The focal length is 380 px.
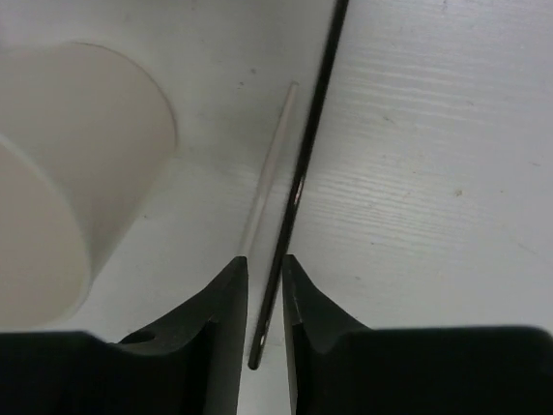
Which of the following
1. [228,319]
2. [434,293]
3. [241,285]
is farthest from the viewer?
[434,293]

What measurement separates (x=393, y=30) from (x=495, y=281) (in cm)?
13.1

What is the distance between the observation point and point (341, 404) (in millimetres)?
31

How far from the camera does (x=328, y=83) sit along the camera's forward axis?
0.482 feet

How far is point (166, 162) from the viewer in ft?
0.523

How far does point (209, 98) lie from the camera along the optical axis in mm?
154

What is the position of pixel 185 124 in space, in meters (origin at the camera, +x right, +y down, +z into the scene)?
(-0.038, -0.035, 0.161)

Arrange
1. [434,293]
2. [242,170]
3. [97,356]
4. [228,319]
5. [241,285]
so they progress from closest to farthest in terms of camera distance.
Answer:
[97,356], [228,319], [241,285], [242,170], [434,293]

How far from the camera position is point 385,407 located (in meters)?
0.029

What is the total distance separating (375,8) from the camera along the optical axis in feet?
0.436

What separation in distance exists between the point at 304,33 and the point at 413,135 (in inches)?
2.31

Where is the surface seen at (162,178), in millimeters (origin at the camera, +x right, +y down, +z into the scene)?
(-52, -13, 175)

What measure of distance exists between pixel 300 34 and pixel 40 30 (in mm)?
100

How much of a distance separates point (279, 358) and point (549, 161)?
0.177m

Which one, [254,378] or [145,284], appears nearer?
[145,284]

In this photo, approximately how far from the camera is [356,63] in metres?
0.143

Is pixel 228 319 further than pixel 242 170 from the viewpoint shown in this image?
No

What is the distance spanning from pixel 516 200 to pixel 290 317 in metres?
0.129

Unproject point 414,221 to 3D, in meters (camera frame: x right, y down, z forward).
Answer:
(0.063, 0.006, 0.174)

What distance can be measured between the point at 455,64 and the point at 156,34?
4.40 inches

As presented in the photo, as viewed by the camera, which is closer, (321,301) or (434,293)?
(321,301)

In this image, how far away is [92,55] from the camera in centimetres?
13.8

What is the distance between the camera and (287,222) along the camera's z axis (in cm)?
18.1
